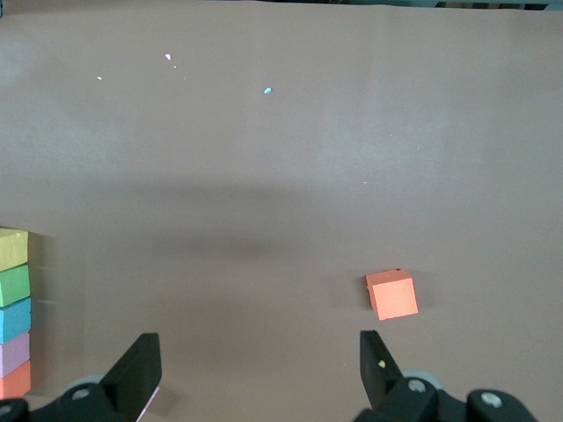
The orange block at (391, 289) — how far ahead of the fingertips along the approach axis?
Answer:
35.3cm
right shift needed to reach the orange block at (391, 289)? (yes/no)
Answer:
yes
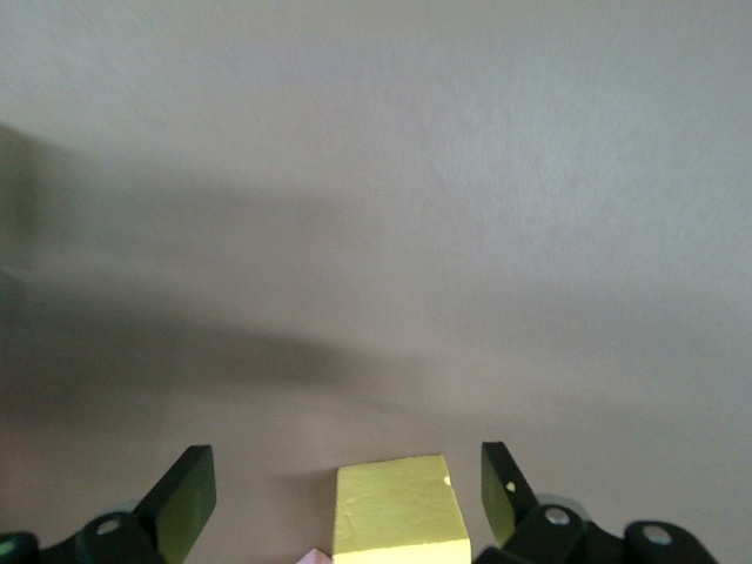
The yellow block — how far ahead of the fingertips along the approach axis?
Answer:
4.4cm
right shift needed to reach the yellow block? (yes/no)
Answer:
yes
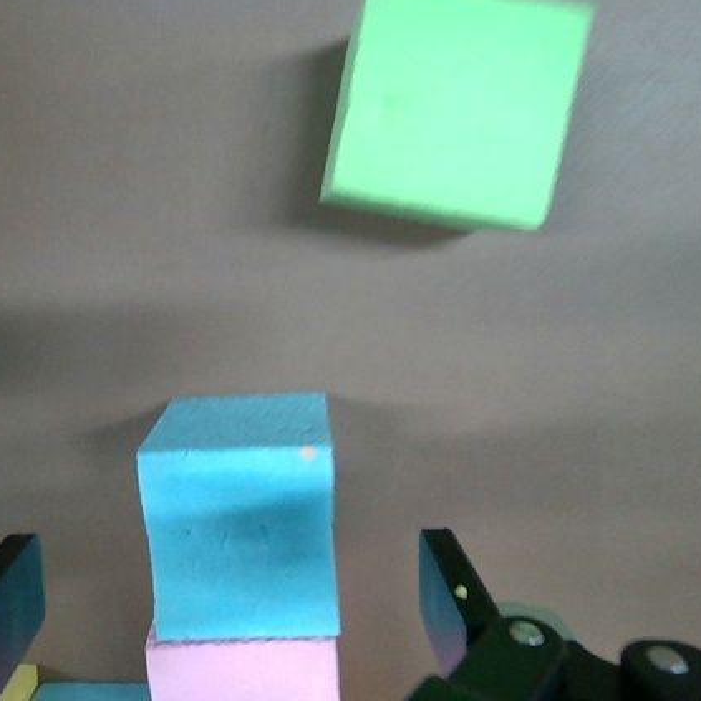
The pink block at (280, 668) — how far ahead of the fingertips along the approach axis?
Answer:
1.9cm
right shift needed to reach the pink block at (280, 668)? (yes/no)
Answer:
yes
